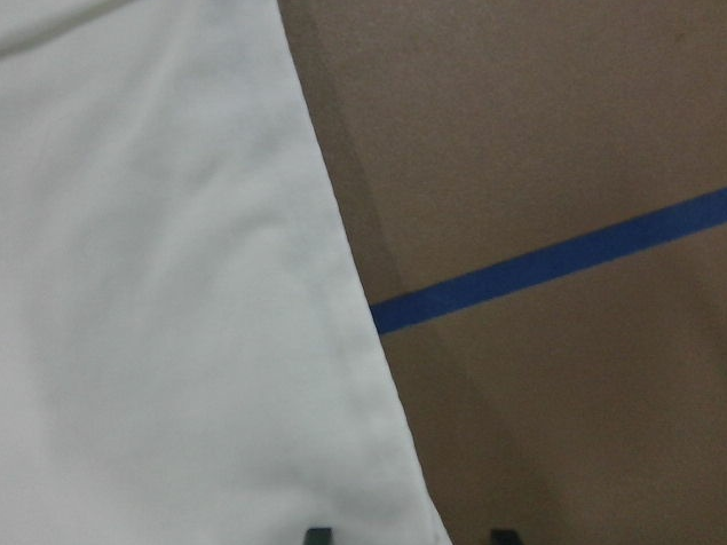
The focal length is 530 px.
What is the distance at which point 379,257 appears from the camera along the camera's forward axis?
164mm

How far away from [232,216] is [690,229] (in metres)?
0.139

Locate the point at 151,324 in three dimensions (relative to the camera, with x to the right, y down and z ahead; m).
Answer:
(-0.067, 0.016, 0.167)

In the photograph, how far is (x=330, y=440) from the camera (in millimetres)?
163

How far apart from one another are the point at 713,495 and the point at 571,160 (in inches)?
4.28

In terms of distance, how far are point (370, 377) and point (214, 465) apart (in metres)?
0.056

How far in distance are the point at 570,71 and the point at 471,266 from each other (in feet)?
0.217

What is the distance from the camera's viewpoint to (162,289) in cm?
16.7

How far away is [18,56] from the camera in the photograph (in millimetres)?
171

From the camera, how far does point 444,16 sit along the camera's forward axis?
162mm

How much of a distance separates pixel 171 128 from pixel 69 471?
0.373 ft

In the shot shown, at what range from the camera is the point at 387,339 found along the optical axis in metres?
0.164

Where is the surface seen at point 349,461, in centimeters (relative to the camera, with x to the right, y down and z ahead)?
(-0.4, 5.8, 16.2)

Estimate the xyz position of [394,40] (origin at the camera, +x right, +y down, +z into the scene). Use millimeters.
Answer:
(10, -72, 164)

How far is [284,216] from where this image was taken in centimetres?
16.5

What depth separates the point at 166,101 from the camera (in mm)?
167

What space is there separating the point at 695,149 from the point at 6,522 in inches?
9.62

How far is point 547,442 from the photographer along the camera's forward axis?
161 millimetres
